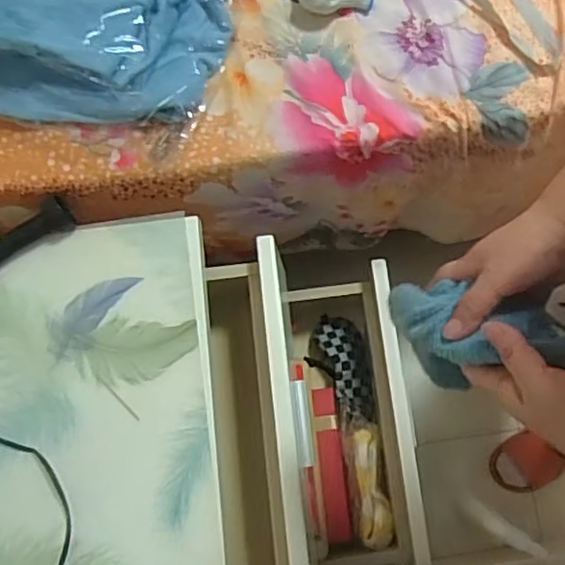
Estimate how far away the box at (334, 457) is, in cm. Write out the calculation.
Edge pixels: (322, 387), (340, 546)
Physical size ≈ 24.3 cm
Size in the image = sqrt((340 - 322)^2 + (546 - 387)^2) = 160 px
Focal length ≈ 630 px
Distance = focal length * physical size / size in the image = 630 * 24.3 / 160 = 95.7 cm
